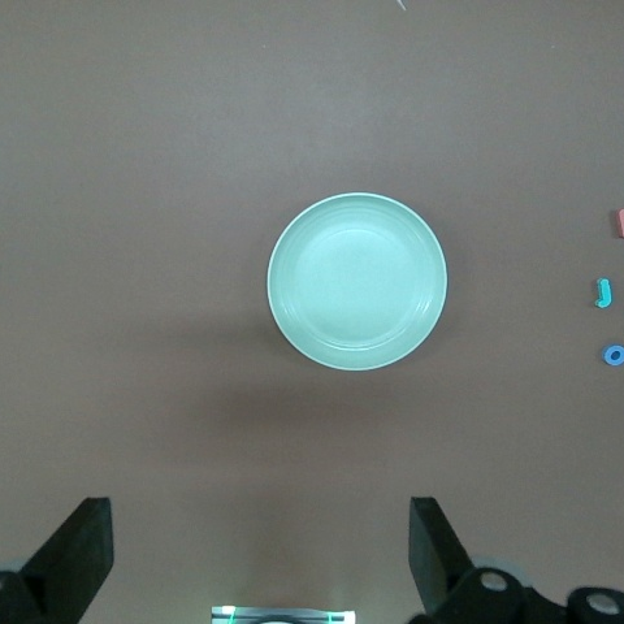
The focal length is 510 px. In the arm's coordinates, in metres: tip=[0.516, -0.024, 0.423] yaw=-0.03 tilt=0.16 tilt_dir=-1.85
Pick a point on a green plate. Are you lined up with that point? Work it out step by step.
Green plate: pixel (358, 263)
Spot straight below the gripper: (299, 282)
Offset right in the picture ≈ 0.066 m
Offset up in the picture ≈ 0.020 m
Picture right, in the arm's axes = (cos(yaw), sin(yaw)) = (cos(-0.03), sin(-0.03)) = (1.000, -0.030)
Picture up, in the arm's axes = (-sin(yaw), cos(yaw)) = (0.030, 1.000)
Move = offset right × picture right + offset up × picture up = 0.066 × (1.000, -0.030) + 0.020 × (0.030, 1.000) = (0.067, 0.018) m
Goal = tip + move = (0.516, -0.024) + (0.067, 0.018) = (0.583, -0.006) m
Length of the move = √(0.067² + 0.018²) = 0.069 m
Lined up (within 0.02 m)? 0.069 ≥ 0.02, so no
